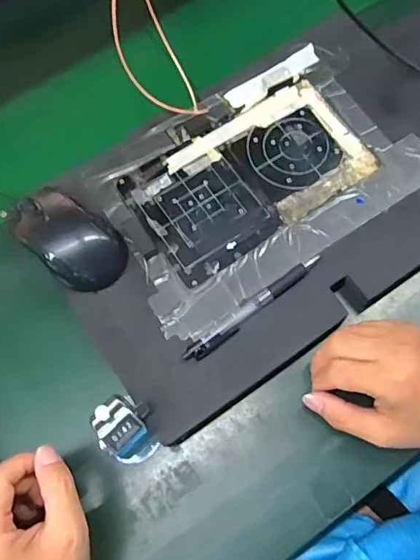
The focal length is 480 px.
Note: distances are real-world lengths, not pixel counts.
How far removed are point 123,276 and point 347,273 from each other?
7.55 inches

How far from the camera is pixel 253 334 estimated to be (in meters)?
0.385

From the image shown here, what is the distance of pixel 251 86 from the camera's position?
0.470 meters

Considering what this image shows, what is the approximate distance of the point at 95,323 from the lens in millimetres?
402

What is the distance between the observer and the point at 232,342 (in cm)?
38.5

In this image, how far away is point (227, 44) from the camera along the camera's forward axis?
0.716 metres

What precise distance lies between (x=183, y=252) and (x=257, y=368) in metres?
0.120

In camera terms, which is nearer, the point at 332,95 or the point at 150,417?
the point at 150,417

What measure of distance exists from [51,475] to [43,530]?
3.5cm

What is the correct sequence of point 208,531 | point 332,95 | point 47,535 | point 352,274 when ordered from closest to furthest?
point 47,535
point 208,531
point 352,274
point 332,95

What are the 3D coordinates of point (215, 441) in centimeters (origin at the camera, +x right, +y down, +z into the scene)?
(0.6, 13.3, 38.7)

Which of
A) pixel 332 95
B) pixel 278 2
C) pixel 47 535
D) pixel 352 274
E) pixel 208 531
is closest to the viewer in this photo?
pixel 47 535

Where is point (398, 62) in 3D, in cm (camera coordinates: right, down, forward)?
(18.7, -21.2, 47.0)

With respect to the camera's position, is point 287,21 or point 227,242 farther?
point 287,21

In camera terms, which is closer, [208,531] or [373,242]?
[208,531]

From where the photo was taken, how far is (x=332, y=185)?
0.431 metres

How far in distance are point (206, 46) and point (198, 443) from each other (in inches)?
23.01

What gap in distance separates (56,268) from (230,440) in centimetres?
20.3

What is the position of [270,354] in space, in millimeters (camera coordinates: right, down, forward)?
(50, 61, 381)

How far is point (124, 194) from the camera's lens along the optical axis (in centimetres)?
44.8

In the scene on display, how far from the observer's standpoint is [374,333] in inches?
13.87

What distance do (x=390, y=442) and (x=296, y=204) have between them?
0.216 meters

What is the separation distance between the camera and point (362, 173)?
1.421 ft
